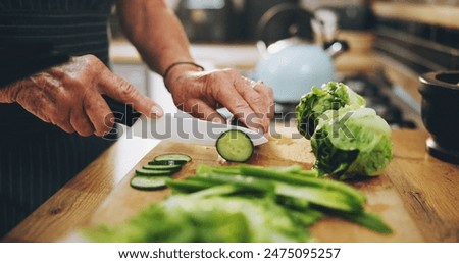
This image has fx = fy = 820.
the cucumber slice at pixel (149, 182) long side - 0.047 m
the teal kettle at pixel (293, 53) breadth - 0.192 m
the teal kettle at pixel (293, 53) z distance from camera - 1.696 m
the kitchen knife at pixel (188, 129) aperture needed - 0.037 m
